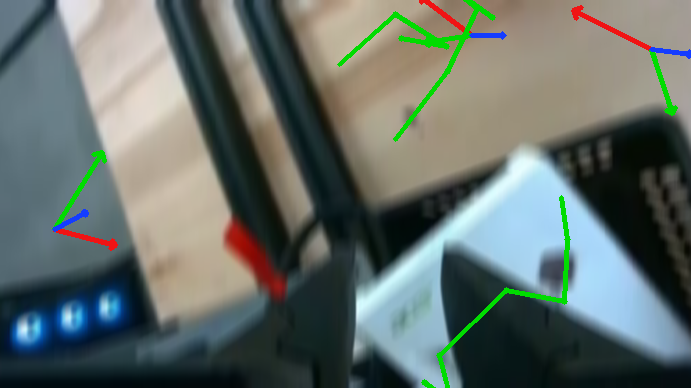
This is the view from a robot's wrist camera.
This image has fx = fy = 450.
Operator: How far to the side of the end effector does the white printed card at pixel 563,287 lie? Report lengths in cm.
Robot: right: 7.4 cm
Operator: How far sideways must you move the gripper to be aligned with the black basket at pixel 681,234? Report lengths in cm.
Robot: right: 12.6 cm
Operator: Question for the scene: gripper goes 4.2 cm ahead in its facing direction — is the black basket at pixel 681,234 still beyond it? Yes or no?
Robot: yes
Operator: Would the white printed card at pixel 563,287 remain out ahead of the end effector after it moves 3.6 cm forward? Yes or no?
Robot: yes
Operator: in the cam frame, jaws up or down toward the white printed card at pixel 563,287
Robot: down
